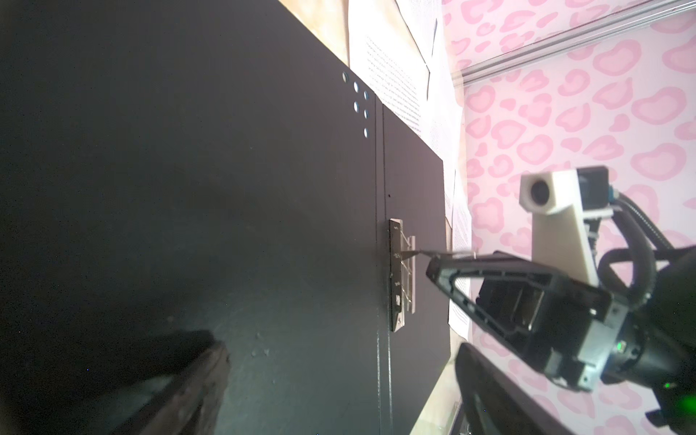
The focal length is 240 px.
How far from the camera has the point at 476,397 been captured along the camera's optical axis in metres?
0.080

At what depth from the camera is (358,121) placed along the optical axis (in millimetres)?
193

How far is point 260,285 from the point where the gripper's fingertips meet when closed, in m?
0.046

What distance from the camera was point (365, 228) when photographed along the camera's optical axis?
7.63 inches

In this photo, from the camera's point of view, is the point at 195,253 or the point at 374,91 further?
the point at 374,91

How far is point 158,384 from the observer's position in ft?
0.264

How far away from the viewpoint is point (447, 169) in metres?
0.455

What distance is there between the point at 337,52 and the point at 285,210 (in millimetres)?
123

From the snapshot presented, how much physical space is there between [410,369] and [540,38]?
2.521ft

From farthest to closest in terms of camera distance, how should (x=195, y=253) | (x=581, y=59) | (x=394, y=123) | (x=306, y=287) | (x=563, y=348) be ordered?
(x=581, y=59) → (x=394, y=123) → (x=563, y=348) → (x=306, y=287) → (x=195, y=253)

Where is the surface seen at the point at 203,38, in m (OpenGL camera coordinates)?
(-0.054, 0.067, -0.097)

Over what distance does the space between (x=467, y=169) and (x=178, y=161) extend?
0.761 m

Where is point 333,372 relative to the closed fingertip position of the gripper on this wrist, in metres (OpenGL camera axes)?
(-0.003, -0.041, -0.059)

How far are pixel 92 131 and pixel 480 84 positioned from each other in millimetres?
853

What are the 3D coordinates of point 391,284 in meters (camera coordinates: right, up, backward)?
(0.049, -0.058, -0.227)

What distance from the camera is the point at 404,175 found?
267mm

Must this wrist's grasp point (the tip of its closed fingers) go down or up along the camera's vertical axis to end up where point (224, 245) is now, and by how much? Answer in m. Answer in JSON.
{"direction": "up", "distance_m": 0.040}

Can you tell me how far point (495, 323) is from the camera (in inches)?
7.19

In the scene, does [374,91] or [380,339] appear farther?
[374,91]

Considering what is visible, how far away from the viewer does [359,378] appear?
176 millimetres

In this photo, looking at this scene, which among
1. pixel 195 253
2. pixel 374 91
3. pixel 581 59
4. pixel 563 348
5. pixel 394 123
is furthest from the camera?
pixel 581 59

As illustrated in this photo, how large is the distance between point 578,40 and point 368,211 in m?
0.746

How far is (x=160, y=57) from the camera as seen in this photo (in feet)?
0.279

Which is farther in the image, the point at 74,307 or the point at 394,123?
the point at 394,123

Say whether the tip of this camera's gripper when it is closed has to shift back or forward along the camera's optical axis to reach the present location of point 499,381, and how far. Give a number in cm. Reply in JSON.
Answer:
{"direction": "back", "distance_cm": 2.3}

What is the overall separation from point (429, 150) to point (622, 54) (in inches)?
22.94

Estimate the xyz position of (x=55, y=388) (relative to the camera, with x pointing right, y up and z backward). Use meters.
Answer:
(-0.073, -0.041, -0.062)
